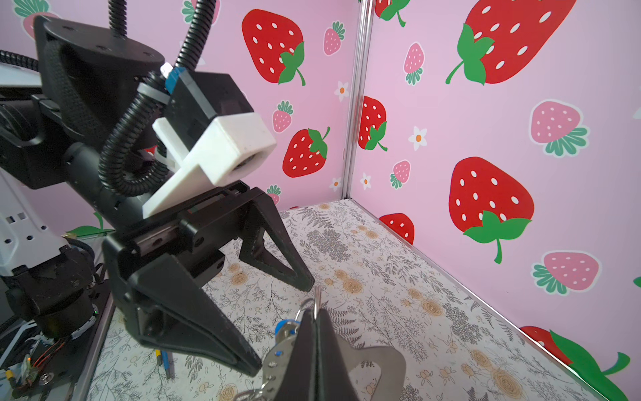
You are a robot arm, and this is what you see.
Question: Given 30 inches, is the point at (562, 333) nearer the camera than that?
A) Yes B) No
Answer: A

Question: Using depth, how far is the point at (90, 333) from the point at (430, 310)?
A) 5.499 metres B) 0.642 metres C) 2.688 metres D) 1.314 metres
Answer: B

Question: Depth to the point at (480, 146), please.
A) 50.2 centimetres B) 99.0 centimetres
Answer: A

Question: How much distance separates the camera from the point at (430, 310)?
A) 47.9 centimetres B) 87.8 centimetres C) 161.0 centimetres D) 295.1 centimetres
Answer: A

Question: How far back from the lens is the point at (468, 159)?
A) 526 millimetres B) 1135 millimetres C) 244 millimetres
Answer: A

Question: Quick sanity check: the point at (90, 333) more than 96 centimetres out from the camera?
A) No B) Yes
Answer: A

